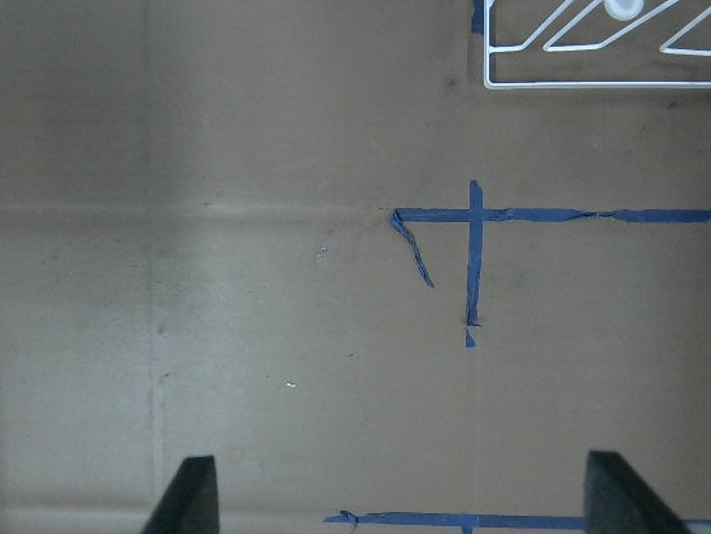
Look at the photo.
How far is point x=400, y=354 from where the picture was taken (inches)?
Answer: 18.5 inches
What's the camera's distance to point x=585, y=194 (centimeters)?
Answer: 45.2 centimeters
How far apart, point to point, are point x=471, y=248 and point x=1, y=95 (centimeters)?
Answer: 38.3 centimeters
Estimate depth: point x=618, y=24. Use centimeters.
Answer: 43.5 centimeters
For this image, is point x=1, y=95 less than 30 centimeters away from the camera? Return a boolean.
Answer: False
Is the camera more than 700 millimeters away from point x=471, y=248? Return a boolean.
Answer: False
